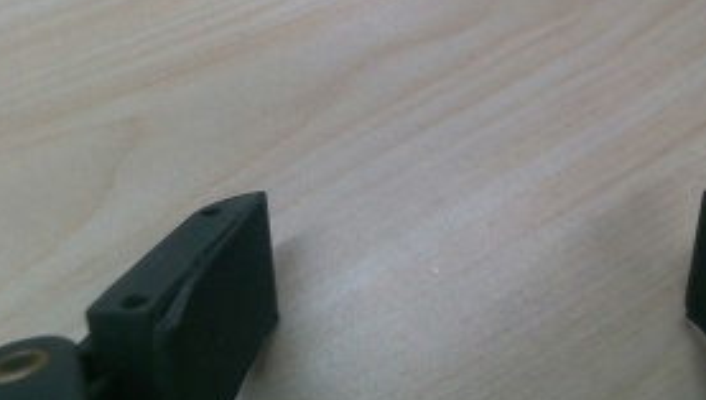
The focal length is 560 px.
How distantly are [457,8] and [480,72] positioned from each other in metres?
0.020

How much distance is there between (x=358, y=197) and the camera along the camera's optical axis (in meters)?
0.114

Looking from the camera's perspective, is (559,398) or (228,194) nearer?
(559,398)

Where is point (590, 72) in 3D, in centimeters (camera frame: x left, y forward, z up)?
(-5.5, 12.2, 3.0)

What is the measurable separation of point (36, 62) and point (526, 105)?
0.111 metres

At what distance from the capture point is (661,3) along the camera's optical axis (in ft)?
0.421

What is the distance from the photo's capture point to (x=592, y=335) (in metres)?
0.099

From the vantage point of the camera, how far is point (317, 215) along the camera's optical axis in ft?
0.371

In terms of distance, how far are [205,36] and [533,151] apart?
8.0cm

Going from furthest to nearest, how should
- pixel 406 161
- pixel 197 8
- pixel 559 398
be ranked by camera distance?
pixel 197 8, pixel 406 161, pixel 559 398

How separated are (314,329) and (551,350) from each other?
44mm

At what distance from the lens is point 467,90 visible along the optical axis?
0.401 ft

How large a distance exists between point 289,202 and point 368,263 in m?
0.021

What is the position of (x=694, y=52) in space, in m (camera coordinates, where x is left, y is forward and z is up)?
(-0.082, 0.122, 0.035)

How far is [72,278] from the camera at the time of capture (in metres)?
0.112

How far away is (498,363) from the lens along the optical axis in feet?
0.323

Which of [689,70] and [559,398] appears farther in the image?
[689,70]

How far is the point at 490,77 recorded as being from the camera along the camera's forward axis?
12.3 centimetres

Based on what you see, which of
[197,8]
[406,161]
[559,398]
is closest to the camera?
[559,398]

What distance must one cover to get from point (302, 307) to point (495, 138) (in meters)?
0.053

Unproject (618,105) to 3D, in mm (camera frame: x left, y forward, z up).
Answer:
(-60, 118, 21)

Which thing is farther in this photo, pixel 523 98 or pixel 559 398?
pixel 523 98

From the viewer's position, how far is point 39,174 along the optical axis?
122 millimetres
